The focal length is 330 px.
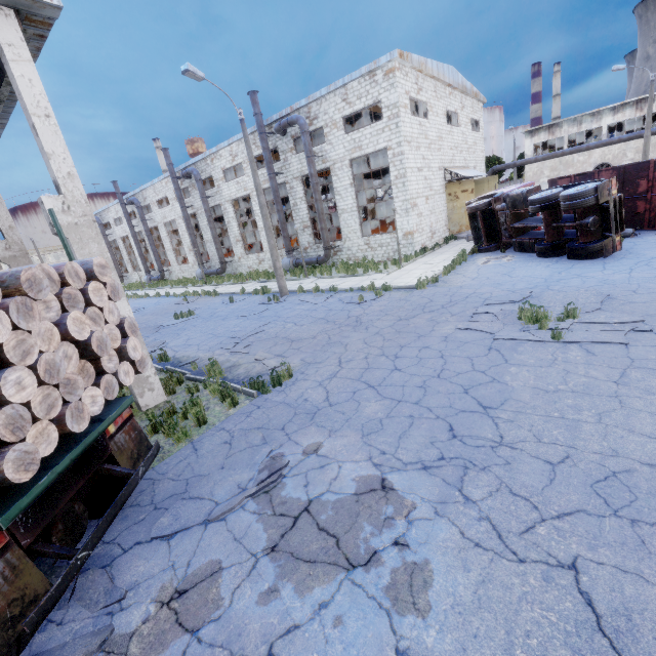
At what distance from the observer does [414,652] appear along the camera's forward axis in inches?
105

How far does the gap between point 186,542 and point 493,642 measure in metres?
3.42

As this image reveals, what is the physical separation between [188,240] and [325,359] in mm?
34278

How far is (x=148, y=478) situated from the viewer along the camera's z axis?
5.43 meters

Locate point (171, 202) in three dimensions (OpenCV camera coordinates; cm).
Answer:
(-1733, -1392, 3638)

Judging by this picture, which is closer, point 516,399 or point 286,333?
point 516,399

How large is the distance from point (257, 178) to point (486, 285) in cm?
1156

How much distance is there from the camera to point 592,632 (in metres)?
2.56

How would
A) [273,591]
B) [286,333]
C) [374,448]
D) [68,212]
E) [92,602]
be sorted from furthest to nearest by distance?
[286,333]
[68,212]
[374,448]
[92,602]
[273,591]

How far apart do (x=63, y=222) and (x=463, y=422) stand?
831cm

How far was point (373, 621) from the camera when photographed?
291 centimetres

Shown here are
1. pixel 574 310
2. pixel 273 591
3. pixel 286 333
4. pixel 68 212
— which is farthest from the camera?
pixel 286 333

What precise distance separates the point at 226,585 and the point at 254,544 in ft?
1.58

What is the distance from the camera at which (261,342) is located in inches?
433

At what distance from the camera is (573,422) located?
4.72m

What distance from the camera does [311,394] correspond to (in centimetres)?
703

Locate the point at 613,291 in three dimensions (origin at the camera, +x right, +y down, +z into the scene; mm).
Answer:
(7982, -1018, 9172)

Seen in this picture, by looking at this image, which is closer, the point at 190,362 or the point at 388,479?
the point at 388,479

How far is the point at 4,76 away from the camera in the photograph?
725 centimetres

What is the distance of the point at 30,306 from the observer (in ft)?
10.3

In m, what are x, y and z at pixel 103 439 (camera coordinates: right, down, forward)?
(-2.93, 1.45, 4.27)

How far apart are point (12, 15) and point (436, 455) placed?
33.8ft

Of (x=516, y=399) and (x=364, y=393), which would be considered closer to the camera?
(x=516, y=399)
